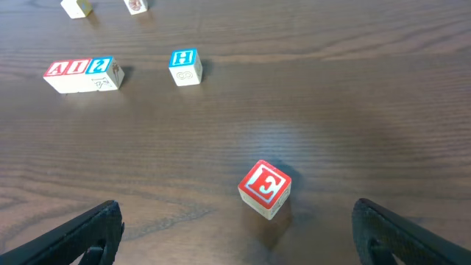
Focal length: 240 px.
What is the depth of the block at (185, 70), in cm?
28.1
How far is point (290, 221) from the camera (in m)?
0.189
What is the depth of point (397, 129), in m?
0.219
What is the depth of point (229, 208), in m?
0.202
